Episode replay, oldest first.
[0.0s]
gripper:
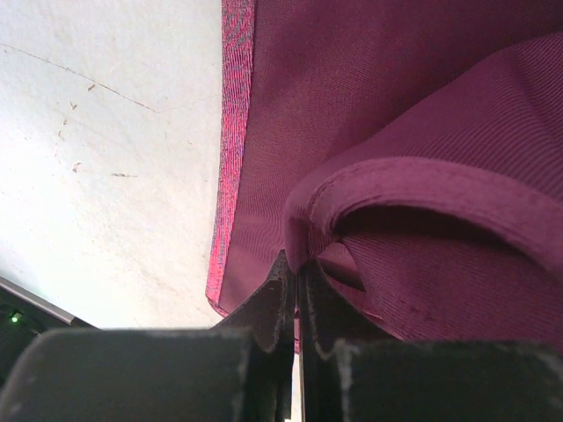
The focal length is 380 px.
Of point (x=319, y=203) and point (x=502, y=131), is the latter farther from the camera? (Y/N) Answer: N
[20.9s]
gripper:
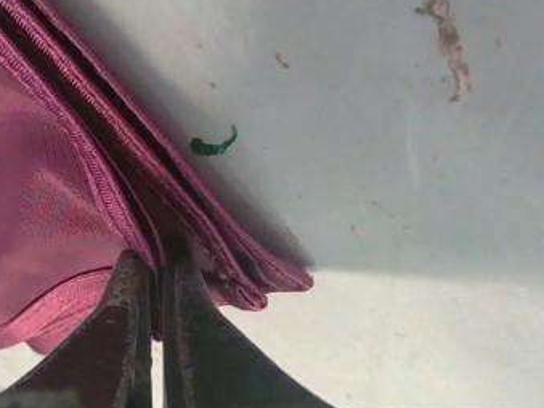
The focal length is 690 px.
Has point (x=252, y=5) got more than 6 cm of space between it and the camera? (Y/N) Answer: Y
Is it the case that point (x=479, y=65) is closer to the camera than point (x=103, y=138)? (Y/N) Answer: Y
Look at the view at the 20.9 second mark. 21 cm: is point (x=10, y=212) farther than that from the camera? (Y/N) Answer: N
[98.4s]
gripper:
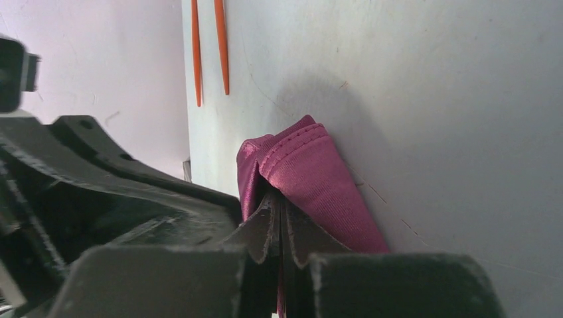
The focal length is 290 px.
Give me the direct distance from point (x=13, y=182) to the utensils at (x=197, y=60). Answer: 21.9 cm
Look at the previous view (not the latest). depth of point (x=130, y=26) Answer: 10.3 cm
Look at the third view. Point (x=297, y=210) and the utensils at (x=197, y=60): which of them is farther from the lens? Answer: the utensils at (x=197, y=60)
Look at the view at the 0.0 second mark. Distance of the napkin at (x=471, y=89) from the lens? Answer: 9.6 cm
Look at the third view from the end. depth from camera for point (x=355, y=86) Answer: 11.5 cm
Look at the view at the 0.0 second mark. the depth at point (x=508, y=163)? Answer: 8.7 cm
